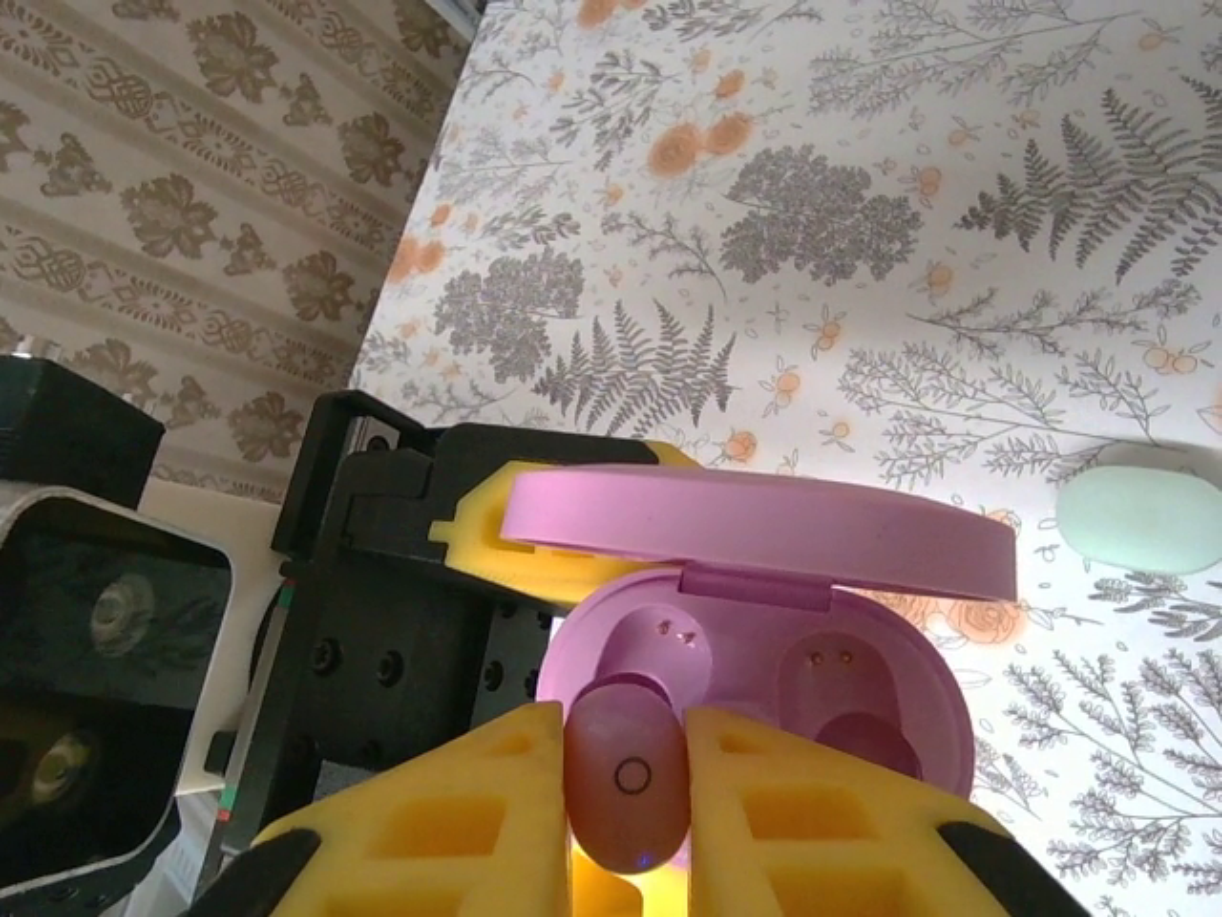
<question>Along its longest axis, how long is the lid, in centimeters? No need to be exact. Spell it out.</question>
<answer>Five centimetres.</answer>
<question>Tell me how far into the scene the lid sits, measured from the camera. (Unit: centimeters) No need to be exact. Spell it out.</question>
<answer>Seven centimetres.</answer>
